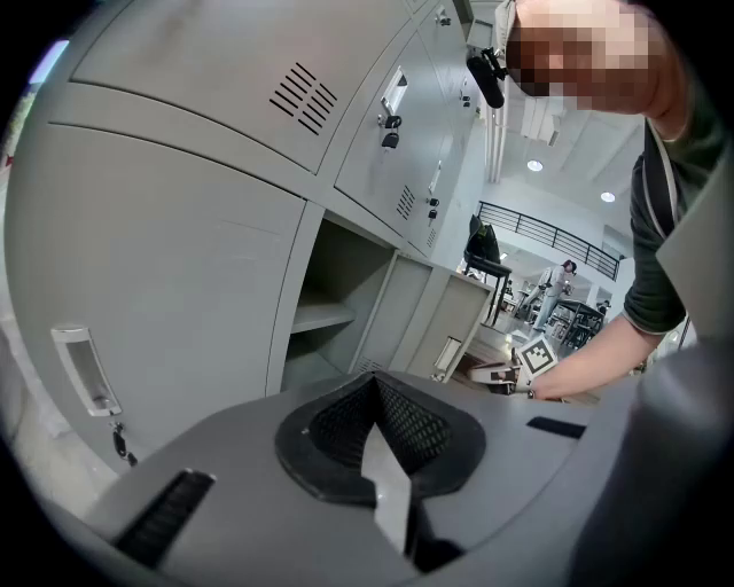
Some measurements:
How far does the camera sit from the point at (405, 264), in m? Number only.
0.431
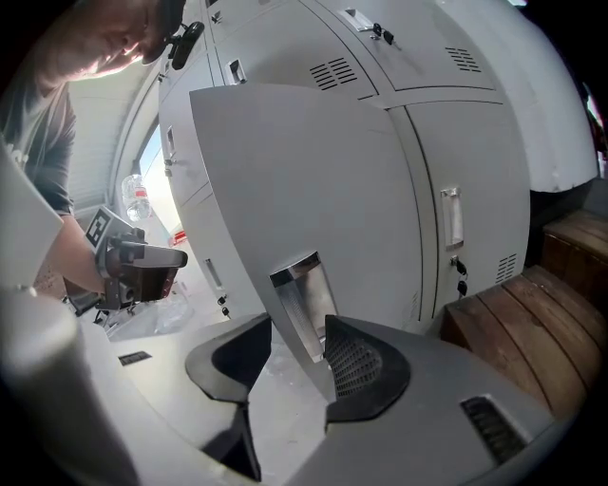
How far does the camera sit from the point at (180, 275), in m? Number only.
0.688
